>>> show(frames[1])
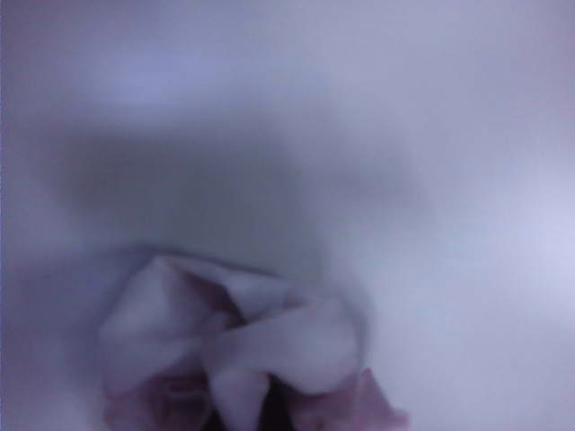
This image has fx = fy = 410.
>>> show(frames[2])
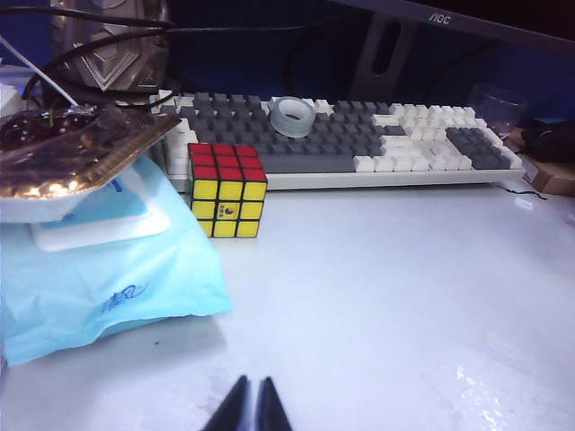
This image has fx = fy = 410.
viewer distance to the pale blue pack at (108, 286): 22 centimeters
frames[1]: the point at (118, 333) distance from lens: 11 centimeters
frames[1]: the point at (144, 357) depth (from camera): 11 centimeters
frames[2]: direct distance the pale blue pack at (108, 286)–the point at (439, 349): 22 centimeters
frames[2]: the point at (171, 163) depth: 36 centimeters
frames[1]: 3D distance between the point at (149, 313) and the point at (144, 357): 1 centimeter
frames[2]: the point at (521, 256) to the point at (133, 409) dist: 37 centimeters
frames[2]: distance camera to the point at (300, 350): 26 centimeters
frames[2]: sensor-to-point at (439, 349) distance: 29 centimeters
